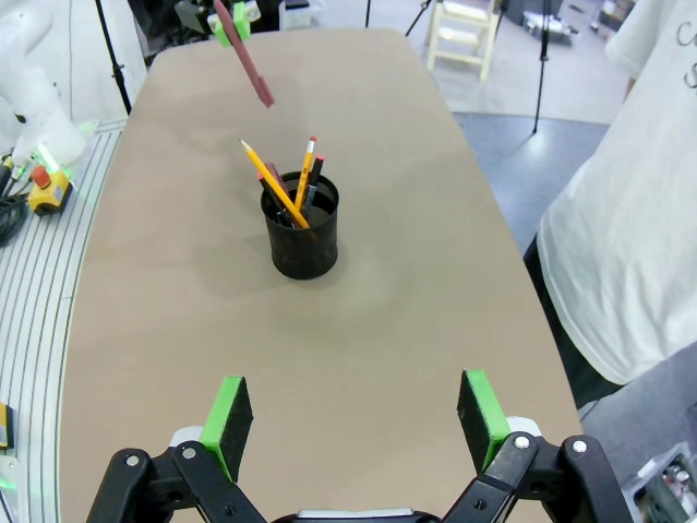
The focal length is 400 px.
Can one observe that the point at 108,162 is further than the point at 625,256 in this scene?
Yes

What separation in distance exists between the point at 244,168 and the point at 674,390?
196.4cm

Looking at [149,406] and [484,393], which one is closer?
[484,393]

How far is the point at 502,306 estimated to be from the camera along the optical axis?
0.46 metres

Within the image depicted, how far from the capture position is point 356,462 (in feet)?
1.17

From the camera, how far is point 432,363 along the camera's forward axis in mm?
419

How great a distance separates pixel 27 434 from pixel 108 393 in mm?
281

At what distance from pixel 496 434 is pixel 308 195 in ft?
1.18

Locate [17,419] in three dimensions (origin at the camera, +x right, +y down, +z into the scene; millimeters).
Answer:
(-548, 256, 449)

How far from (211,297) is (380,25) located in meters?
3.14

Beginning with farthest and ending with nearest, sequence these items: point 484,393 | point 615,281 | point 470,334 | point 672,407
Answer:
point 672,407 > point 615,281 > point 470,334 > point 484,393

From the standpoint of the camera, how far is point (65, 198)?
69.7cm

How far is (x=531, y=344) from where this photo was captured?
43.2 centimetres

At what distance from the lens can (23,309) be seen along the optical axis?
21.92 inches

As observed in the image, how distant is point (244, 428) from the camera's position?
0.13 m

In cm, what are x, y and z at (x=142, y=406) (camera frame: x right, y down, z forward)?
(-22.6, 15.7, 37.3)

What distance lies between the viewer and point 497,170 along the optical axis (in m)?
1.99
